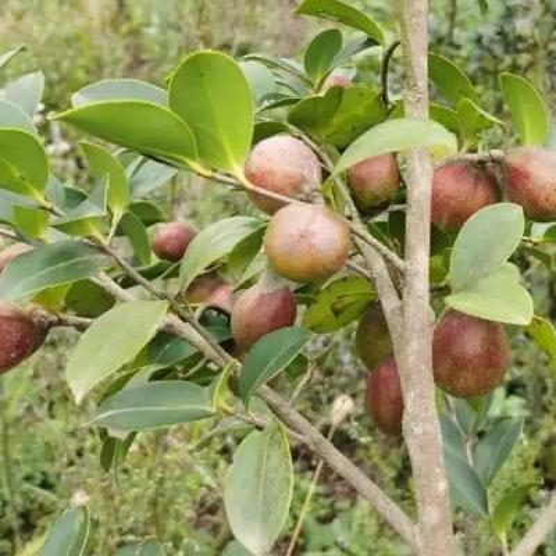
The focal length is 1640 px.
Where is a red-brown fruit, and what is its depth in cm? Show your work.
Position in the image: (469, 355)
Edge pixels: (464, 314), (474, 395)
Size in the image = sqrt((474 - 464)^2 + (395 - 314)^2) = 82 px
Real size: about 3.8 cm
Distance = focal length * real size / size in the image = 1640 * 3.8 / 82 = 76.0 cm
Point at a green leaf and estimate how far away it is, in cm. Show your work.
Position in the image: (136, 128)
Edge pixels: (57, 114), (196, 143)
Size in the image = sqrt((196 - 57)^2 + (143 - 114)^2) = 142 px
Real size: about 6.0 cm
Distance = focal length * real size / size in the image = 1640 * 6.0 / 142 = 69.3 cm
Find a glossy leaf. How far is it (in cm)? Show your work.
Position in the image: (214, 107)
Edge pixels: (196, 52), (238, 175)
Size in the image = sqrt((238 - 196)^2 + (175 - 52)^2) = 130 px
Real size: about 5.7 cm
Distance = focal length * real size / size in the image = 1640 * 5.7 / 130 = 71.9 cm
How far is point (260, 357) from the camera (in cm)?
76.4
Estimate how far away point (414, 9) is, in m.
0.753
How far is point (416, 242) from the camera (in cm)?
74.7
